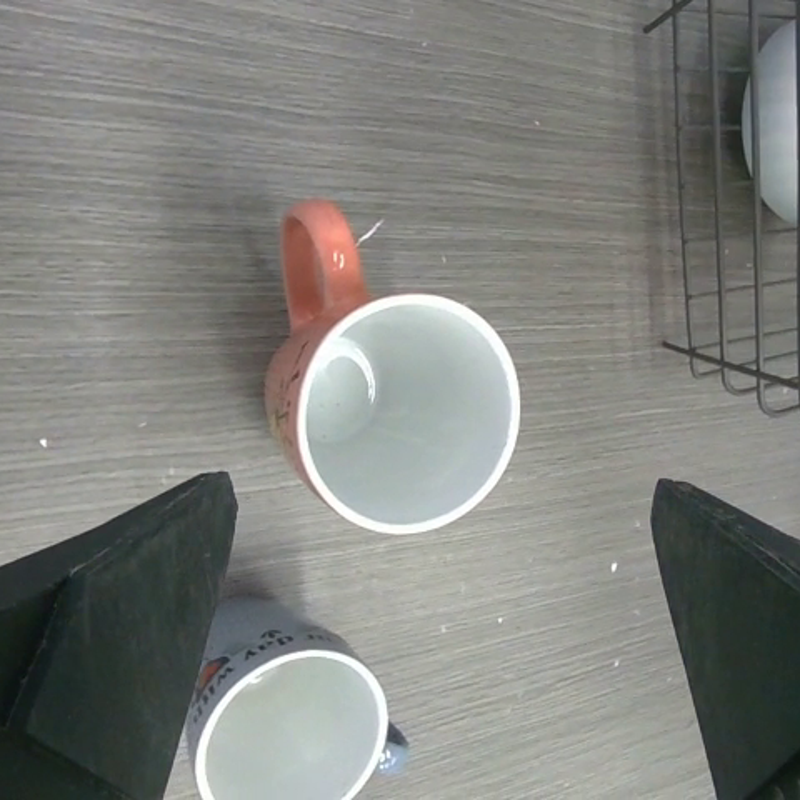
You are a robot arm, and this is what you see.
In image terms, the vertical direction the pinkish mug at (397,409) must move to reach the small grey-white mug at (287,725) is down.
The gripper backs away from the small grey-white mug at (287,725) by moving to the right.
The sideways direction that takes the gripper toward the pinkish mug at (397,409) is left.
